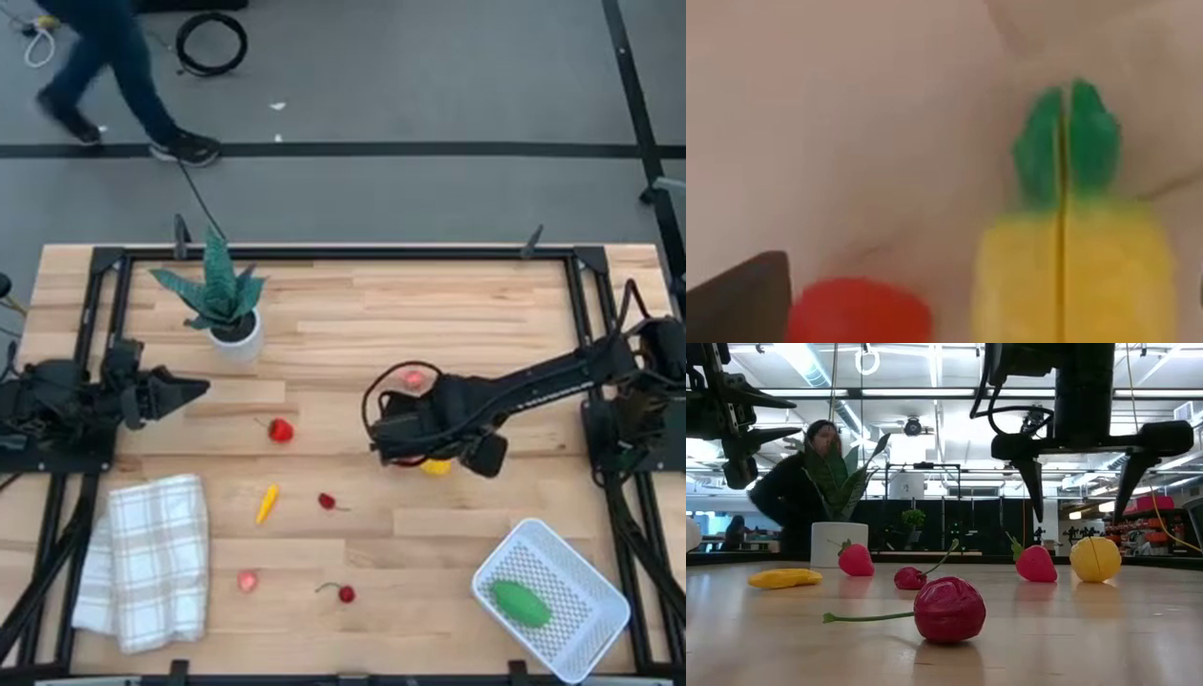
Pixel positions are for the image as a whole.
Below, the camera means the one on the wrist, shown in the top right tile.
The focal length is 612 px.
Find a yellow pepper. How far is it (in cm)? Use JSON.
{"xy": [1077, 292], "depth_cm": 13.1}
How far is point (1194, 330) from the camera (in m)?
0.17
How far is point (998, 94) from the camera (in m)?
0.17
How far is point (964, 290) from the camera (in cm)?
17.8
